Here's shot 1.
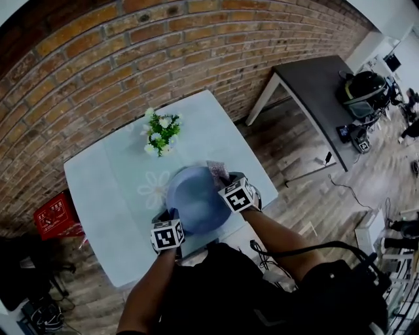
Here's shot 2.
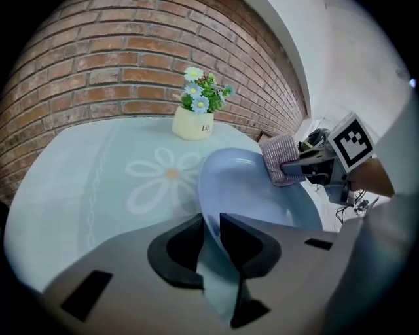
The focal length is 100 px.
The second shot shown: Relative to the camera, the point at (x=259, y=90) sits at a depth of 53.4 cm.
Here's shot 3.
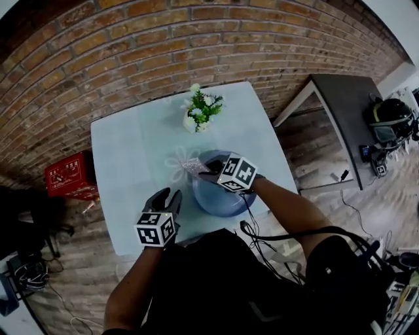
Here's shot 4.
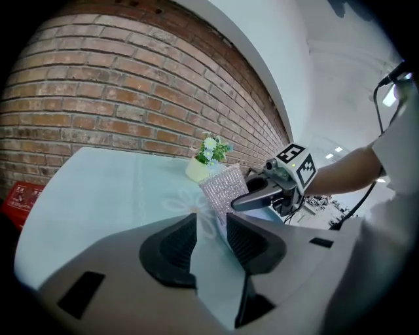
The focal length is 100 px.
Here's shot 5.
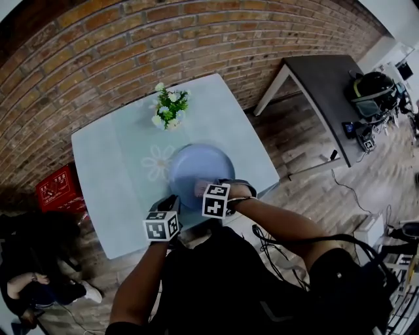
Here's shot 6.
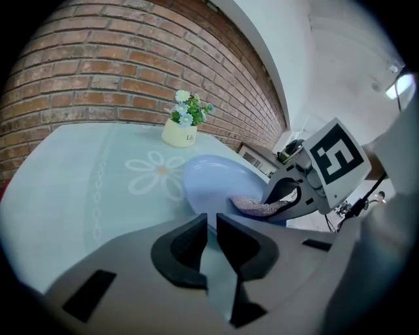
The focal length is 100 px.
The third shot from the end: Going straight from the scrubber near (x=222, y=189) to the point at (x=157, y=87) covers 43.8 cm.
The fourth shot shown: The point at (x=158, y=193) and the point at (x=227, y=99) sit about 57.9 cm from each other.
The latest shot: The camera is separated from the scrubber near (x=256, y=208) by 15.0 cm.
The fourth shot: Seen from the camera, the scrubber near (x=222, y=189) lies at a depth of 19.0 cm.
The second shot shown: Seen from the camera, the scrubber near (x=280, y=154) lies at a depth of 20.3 cm.
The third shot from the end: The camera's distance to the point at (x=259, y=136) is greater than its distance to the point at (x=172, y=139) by 43.6 cm.
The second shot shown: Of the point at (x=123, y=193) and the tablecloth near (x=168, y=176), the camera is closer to the point at (x=123, y=193).
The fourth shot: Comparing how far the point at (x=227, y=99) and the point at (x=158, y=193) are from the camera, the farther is the point at (x=227, y=99).
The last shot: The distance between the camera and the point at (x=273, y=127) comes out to 141.1 cm.
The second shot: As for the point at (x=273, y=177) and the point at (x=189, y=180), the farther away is the point at (x=273, y=177).
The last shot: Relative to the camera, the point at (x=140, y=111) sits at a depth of 33.6 cm.
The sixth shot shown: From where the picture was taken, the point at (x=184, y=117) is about 23.2 cm away.
